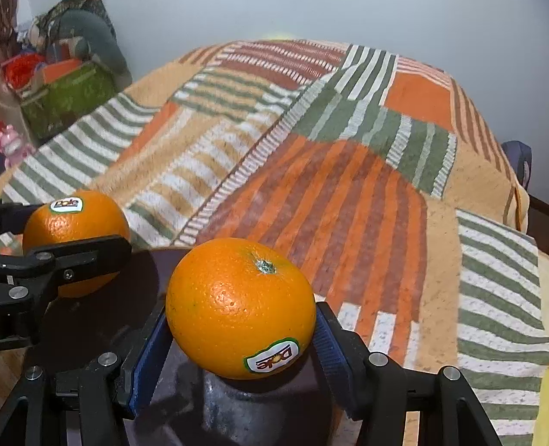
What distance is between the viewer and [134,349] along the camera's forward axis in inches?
2.76

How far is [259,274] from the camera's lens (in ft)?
0.299

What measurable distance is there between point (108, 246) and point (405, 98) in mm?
428

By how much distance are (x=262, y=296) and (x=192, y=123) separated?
30.3 centimetres

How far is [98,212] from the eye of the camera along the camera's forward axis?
11.1 cm

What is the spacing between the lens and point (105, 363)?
6.0 centimetres

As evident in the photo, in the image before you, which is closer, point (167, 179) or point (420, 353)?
point (420, 353)

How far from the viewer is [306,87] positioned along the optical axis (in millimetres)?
322

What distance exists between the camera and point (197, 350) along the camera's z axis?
0.081 m

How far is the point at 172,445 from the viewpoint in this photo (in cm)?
9.6

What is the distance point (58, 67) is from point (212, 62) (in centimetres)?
116.4

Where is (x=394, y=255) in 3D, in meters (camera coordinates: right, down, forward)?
(0.089, 0.023, 0.182)

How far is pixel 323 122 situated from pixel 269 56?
0.194 metres

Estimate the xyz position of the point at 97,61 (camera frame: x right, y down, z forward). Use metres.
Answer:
(-0.906, -0.911, 1.007)

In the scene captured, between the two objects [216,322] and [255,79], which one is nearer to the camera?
[216,322]

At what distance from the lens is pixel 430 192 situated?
0.271m

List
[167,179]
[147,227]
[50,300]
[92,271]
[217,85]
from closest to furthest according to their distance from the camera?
[50,300], [92,271], [147,227], [167,179], [217,85]

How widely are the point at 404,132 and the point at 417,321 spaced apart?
0.227m

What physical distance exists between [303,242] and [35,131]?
166.4 centimetres

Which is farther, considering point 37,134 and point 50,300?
point 37,134

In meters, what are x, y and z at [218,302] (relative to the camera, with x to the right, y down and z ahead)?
(-0.018, 0.026, 0.082)

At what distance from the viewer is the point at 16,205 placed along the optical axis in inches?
4.17

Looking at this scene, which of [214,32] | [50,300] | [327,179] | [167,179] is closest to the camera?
[50,300]
